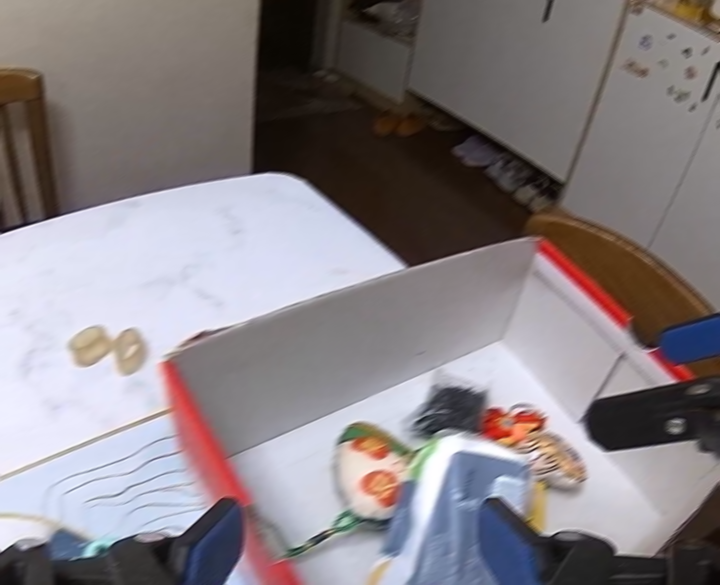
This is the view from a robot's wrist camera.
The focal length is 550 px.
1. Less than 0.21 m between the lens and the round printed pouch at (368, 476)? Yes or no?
No.
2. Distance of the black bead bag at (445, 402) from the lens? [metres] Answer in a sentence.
It's 0.375 m away.
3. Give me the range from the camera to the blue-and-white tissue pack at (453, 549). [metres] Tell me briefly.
Depth: 0.256 m.
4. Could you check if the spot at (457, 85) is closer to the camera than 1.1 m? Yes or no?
No.
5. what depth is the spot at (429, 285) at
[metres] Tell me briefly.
0.357 m.
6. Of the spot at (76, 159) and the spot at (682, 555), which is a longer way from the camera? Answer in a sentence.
The spot at (76, 159) is the farther one.
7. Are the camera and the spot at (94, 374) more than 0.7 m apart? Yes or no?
No.
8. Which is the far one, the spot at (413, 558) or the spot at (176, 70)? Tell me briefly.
Farther: the spot at (176, 70)
